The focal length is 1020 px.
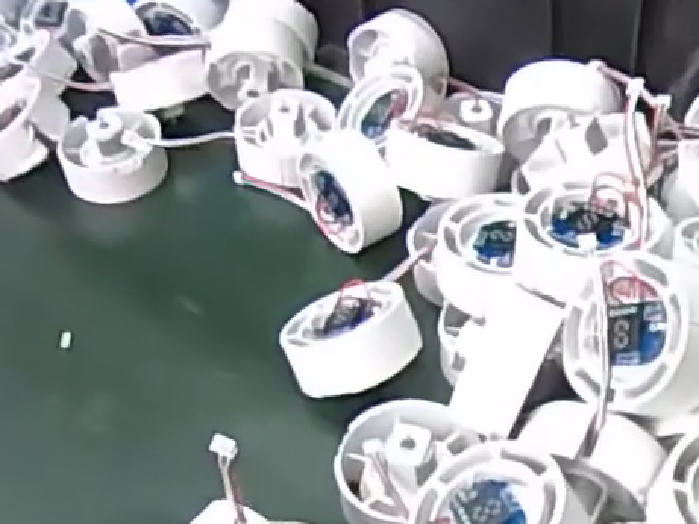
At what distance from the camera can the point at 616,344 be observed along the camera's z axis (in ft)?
1.126

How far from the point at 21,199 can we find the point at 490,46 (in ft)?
0.895

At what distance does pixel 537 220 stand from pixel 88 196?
0.264 meters

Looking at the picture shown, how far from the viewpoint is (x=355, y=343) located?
40.9 cm

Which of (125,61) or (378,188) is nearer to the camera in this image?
(378,188)

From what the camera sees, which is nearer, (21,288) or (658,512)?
(658,512)

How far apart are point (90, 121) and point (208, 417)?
19.8cm

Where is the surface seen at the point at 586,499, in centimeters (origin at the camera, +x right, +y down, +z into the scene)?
(8.1, 8.1, 34.3)

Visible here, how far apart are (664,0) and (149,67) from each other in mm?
284

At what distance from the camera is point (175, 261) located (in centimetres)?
51.1

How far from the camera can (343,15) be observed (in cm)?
58.6

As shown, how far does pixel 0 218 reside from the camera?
0.565 m

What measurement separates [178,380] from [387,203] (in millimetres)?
125

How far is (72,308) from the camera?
49.0 centimetres

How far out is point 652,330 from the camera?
33.5 cm

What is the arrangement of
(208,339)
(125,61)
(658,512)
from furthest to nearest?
(125,61), (208,339), (658,512)

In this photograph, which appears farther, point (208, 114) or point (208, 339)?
point (208, 114)

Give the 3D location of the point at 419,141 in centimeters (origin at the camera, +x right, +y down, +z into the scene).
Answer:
(3.3, -5.6, 47.4)

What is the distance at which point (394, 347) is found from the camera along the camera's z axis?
0.411 metres

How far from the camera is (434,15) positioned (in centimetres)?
55.3

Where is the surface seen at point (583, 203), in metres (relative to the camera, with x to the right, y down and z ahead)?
(0.091, -0.023, 0.394)

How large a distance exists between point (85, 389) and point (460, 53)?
10.57 inches

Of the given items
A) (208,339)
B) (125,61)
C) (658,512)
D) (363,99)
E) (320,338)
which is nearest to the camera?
(658,512)
